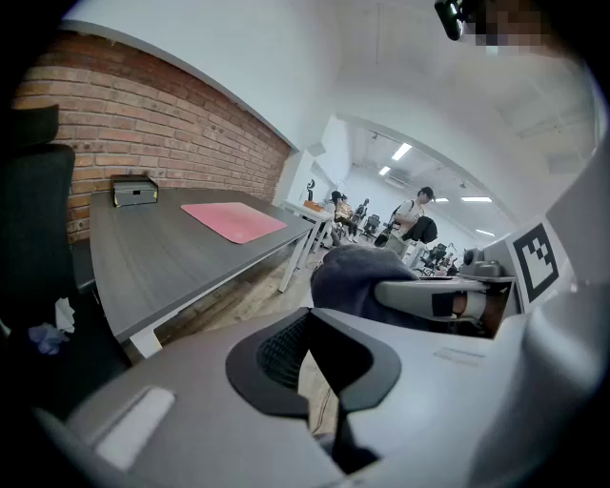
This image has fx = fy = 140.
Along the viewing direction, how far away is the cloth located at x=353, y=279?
It's roughly 14.3 cm from the lens.
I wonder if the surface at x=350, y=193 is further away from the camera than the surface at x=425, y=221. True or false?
true
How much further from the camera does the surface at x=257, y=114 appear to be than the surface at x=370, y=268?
About 74.2 cm further away.
